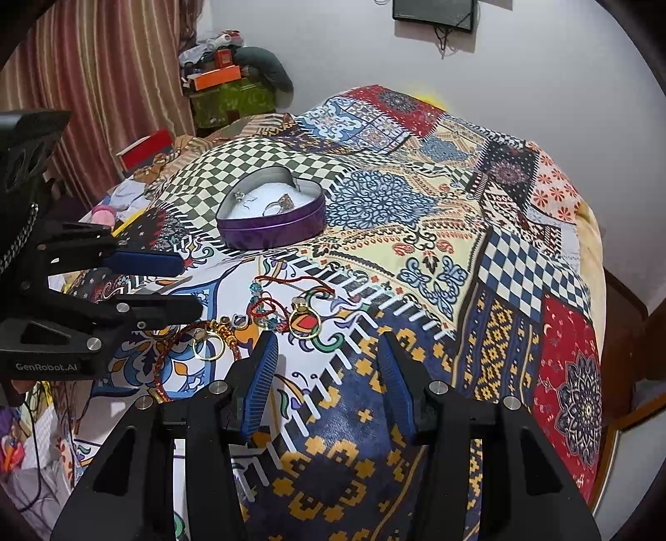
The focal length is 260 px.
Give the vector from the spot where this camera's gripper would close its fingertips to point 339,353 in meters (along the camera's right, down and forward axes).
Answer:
(0.007, 0.005, 0.004)

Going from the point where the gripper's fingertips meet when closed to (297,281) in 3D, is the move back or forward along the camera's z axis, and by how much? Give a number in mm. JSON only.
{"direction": "forward", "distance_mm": 41}

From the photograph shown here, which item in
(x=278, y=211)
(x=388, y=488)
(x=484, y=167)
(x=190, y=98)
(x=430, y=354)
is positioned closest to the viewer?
(x=388, y=488)

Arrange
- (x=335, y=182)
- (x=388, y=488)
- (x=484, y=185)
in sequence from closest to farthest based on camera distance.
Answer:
1. (x=388, y=488)
2. (x=335, y=182)
3. (x=484, y=185)

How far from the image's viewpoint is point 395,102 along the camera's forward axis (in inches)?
22.12

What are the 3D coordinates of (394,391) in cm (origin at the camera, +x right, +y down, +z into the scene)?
(2.6, 4.4, 8.8)

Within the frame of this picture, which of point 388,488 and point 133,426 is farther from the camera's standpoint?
point 388,488

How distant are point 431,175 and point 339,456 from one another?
337 mm

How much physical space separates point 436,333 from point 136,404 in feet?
0.514

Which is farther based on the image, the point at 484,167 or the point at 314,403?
the point at 484,167

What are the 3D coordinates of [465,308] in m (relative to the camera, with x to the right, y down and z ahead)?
(0.107, 0.025, 0.173)

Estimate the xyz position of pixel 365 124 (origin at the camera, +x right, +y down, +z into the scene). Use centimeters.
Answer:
(9.0, -33.0, 49.0)

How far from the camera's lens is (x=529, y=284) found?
0.195 meters

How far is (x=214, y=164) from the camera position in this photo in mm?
309

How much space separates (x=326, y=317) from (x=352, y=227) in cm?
11.4

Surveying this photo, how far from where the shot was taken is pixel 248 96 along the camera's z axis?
1280mm

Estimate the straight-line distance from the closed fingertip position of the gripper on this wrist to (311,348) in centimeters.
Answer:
1.2

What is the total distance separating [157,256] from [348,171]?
22.5 centimetres

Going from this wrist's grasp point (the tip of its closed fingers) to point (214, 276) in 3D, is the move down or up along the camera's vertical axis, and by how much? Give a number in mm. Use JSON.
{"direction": "up", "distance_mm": 36}

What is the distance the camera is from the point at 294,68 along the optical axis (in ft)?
4.111

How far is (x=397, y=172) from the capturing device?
0.978ft

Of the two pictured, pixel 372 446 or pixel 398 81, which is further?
pixel 398 81

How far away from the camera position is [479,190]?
32.7cm

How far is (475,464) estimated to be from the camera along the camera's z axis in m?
0.095

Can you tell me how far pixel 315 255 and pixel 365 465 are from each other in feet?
0.460

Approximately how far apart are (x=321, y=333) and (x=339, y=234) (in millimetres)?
90

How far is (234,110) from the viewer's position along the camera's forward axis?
3.455 feet
